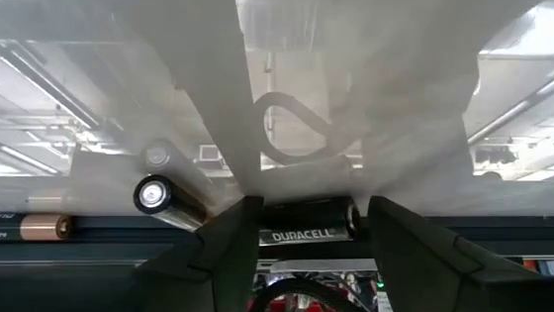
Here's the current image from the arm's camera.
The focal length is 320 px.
<question>How far does the black duracell battery at (305,235) lie from the point of view of this shot (m)? Format: JSON</question>
<answer>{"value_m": 0.109}</answer>
<question>The spot at pixel (502,213) is how far from the camera (m)? Format: JSON</question>
<answer>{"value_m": 0.136}</answer>
<question>Estimate the camera's range to the spot at pixel (545,264). Report lengths in m. Format: JSON</question>
<answer>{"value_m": 0.136}</answer>
<question>Could you check if the copper-topped battery at (39,228) is closer to the camera than 0.07 meters? Format: JSON</question>
<answer>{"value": false}</answer>
<question>From where the camera is, is the spot at pixel (254,221) the more distant one compared to the spot at pixel (347,264)? Format: JSON</question>
<answer>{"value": false}</answer>
<question>Checking: how far is the spot at pixel (59,209) from my camera right now (m)? Format: JSON</question>
<answer>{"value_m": 0.125}</answer>
<question>Give the depth of the spot at pixel (461,230) relative to the camera. Report lengths in m. Format: JSON</question>
<answer>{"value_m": 0.139}</answer>
